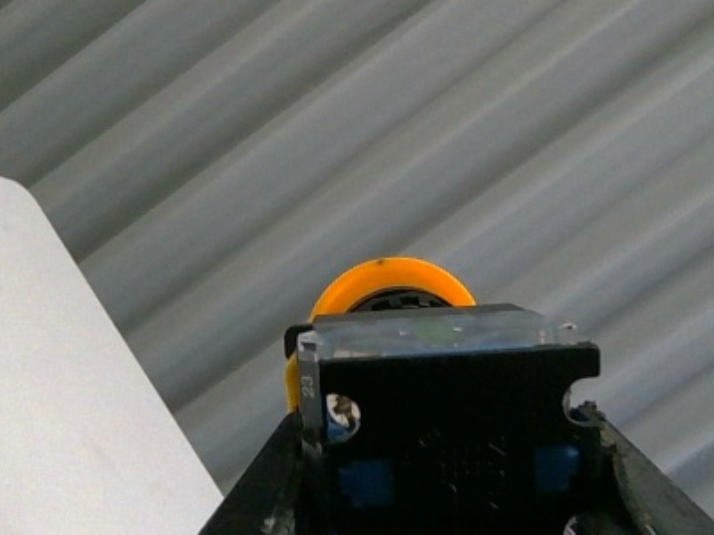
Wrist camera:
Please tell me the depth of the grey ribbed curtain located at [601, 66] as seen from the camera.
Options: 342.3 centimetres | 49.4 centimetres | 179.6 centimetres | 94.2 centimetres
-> 94.2 centimetres
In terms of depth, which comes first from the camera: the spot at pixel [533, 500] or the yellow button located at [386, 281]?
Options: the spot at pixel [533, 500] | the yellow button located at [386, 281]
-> the spot at pixel [533, 500]
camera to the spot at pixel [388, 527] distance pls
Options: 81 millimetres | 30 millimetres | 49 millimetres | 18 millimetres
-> 81 millimetres
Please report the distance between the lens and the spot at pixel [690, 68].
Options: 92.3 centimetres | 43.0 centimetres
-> 92.3 centimetres
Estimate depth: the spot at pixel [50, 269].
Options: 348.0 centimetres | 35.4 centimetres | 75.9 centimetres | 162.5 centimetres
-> 75.9 centimetres
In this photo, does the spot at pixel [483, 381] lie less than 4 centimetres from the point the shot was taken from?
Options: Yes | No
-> No
